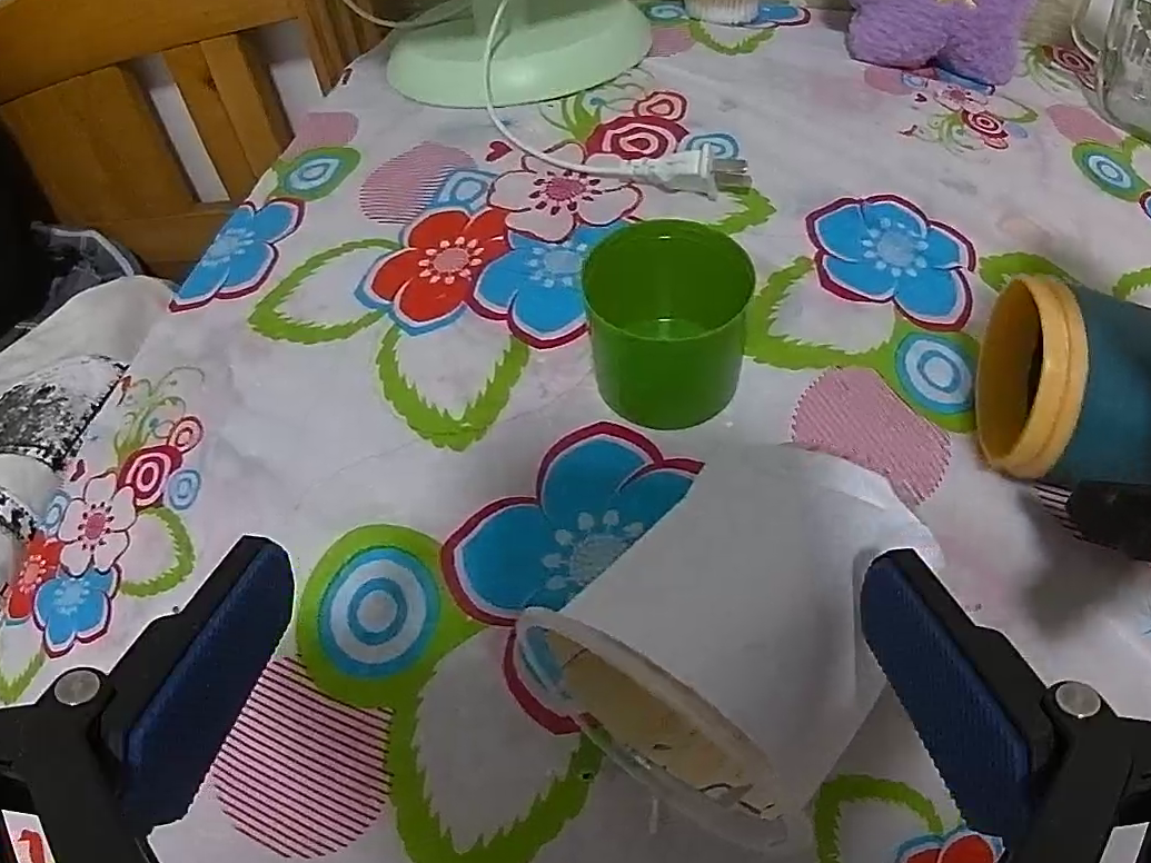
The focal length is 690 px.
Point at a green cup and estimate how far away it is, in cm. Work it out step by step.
Pixel: (667, 287)
Endpoints: (668, 220), (668, 428)
Size in pixels = 428 − 220 = 208 px
Physical size ≈ 6.7 cm
Distance from the camera = focal length × physical size / size in pixels = 690 × 6.7 / 208 = 22.2 cm
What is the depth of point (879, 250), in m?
0.27
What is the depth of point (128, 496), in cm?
21.6
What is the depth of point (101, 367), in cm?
42.9
